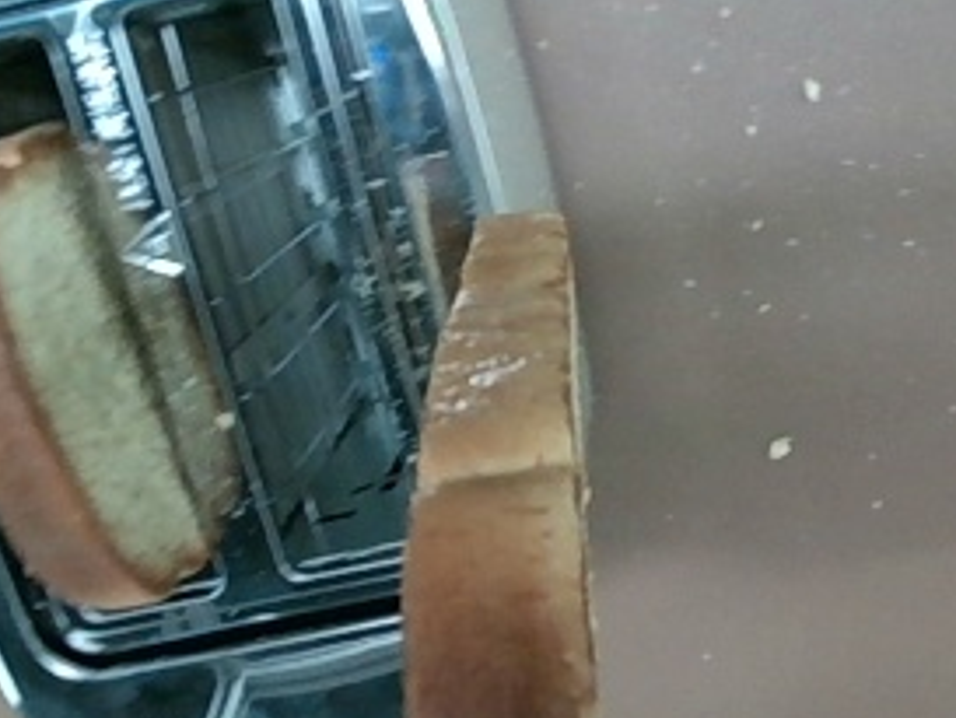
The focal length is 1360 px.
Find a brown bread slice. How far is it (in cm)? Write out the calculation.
Position in the image: (506, 565)
Endpoints: (404, 565), (586, 556)
Span in the image = √((586 − 404)² + (565 − 556)²) = 182 px
Real span ≈ 1.8 cm
Depth = focal length × real span / span in the image = 1360 × 1.8 / 182 = 13.5 cm
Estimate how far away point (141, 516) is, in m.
0.295
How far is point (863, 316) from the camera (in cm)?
49.6
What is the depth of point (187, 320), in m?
0.316
